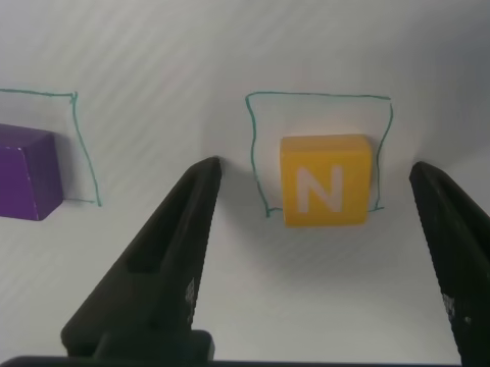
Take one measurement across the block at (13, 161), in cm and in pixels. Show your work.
Actual span ~ 3.2 cm
Edges: (13, 126), (13, 217)
Apparent span = 217 - 126 = 91 px
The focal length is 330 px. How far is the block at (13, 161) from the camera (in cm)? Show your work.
Distance = focal length * actual span / apparent span = 330 * 3.2 / 91 = 11.6 cm
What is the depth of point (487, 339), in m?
0.077
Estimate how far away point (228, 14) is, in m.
0.100
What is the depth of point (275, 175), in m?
0.126
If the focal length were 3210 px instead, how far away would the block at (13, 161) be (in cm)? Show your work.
Distance = focal length * actual span / apparent span = 3210 * 3.2 / 91 = 112.9 cm
